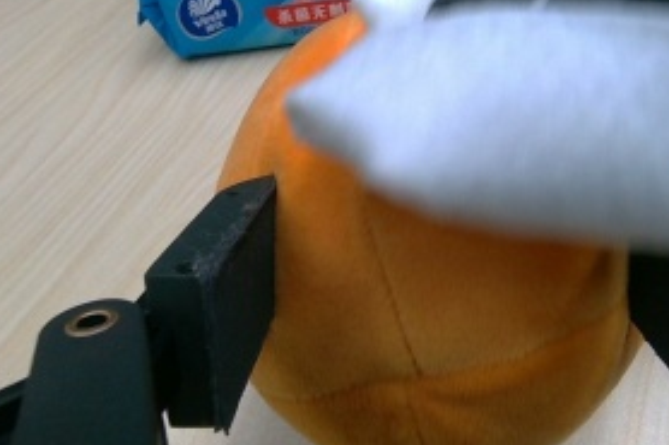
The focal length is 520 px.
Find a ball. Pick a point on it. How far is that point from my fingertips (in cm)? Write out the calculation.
Where the fingertips would meet: at (449, 205), depth ≈ 11.2 cm
Ball: at (422, 345), depth ≈ 7.8 cm
Forward = object depth - fingertip depth = 7.8 - 11.2 = -3.4 cm
Right of the fingertips ≈ -0.7 cm
Down from the fingertips ≈ 1.9 cm
Straight-line distance = √(forward² + right² + down²) = √((-3.4)² + (-0.7)² + 1.9²) = 4.0 cm
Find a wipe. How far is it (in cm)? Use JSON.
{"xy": [564, 123], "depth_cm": 4.9}
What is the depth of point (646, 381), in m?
0.171
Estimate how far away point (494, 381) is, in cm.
8.0
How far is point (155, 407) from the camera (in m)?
0.052
